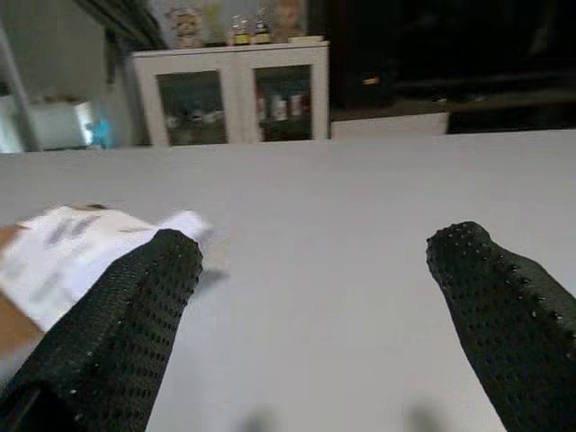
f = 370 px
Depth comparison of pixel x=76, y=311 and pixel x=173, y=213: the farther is pixel x=173, y=213.
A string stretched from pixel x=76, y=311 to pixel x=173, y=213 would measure 34.1cm.
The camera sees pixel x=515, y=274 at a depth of 7.2cm.
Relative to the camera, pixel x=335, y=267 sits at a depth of 28.6cm.
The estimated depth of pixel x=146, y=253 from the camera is 8.2cm.
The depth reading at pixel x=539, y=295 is 6.6cm.
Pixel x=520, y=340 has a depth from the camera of 6.8cm.
